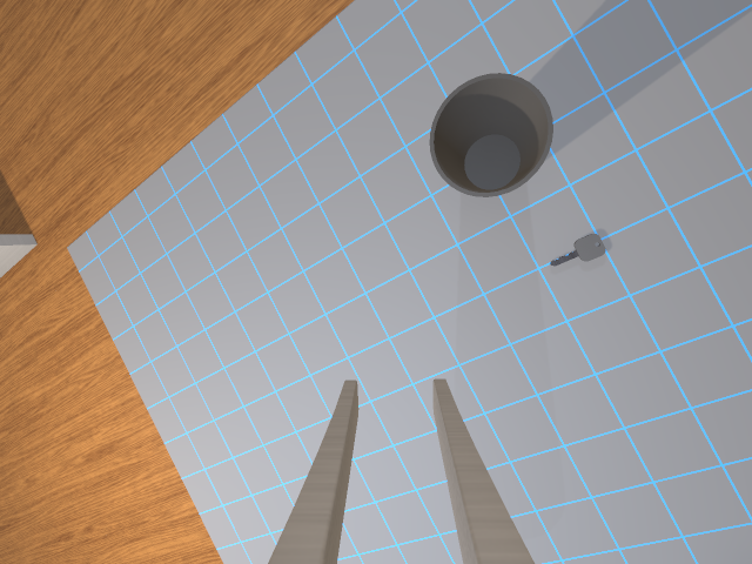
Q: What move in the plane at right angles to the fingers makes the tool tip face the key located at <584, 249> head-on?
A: right: 17.1 cm / up: 1.5 cm
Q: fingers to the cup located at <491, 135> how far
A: around 30.1 cm
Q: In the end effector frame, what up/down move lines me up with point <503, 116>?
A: up: 12.4 cm
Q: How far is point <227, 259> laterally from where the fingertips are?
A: left: 20.1 cm
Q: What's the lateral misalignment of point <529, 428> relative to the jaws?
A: right: 13.8 cm
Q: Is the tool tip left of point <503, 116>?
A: yes
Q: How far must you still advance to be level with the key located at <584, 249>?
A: around 23.1 cm
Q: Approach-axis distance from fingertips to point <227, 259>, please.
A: around 34.0 cm
